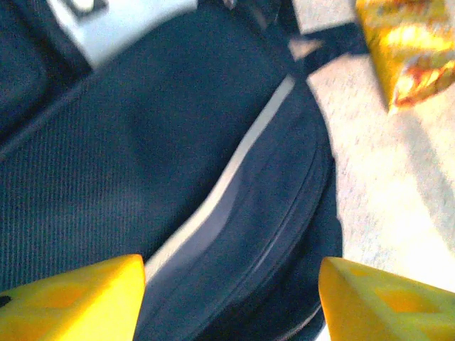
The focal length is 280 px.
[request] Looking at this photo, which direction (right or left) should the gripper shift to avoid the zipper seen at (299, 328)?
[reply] Left
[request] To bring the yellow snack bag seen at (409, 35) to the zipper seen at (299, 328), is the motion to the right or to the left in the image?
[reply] Left
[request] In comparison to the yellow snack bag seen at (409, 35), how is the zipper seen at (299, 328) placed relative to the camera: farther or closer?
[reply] Closer
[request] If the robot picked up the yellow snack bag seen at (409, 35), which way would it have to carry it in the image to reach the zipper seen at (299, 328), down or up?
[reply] Down
